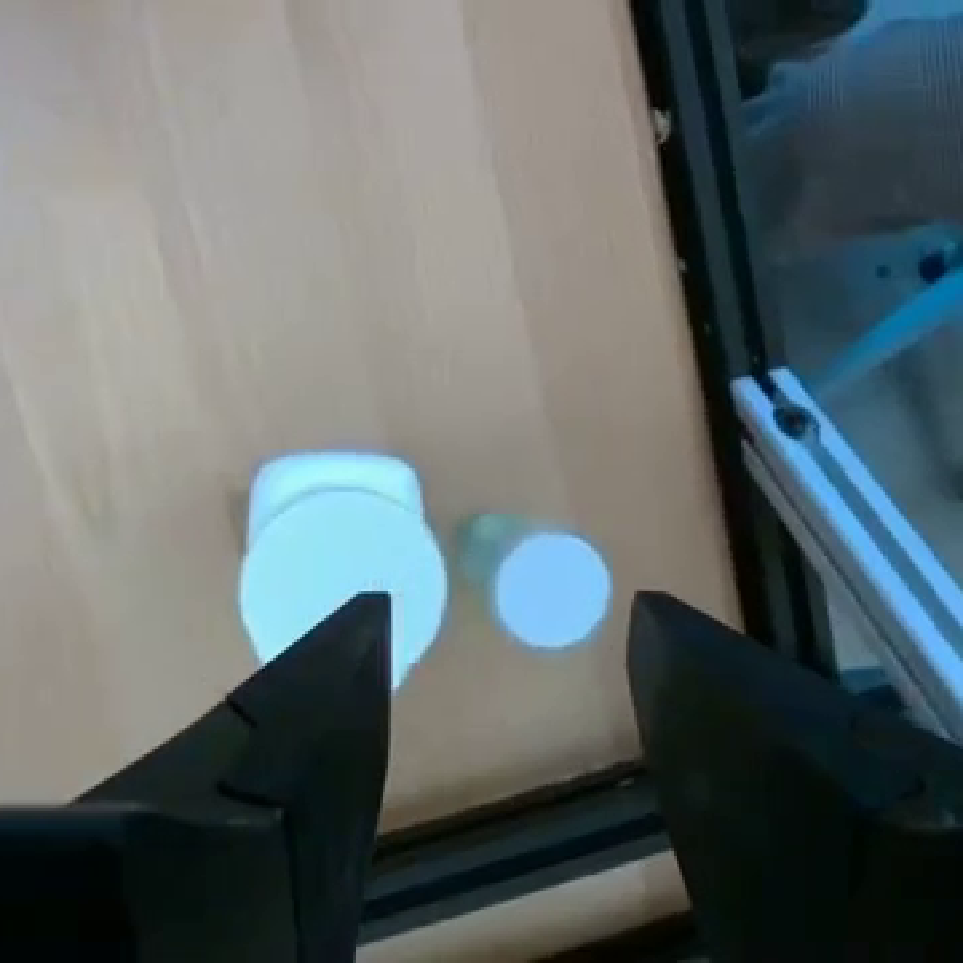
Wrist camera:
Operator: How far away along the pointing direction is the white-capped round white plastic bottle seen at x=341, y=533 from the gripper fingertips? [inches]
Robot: 2.1 in.
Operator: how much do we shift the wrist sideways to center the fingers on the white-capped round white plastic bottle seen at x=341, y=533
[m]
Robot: 0.026 m left.
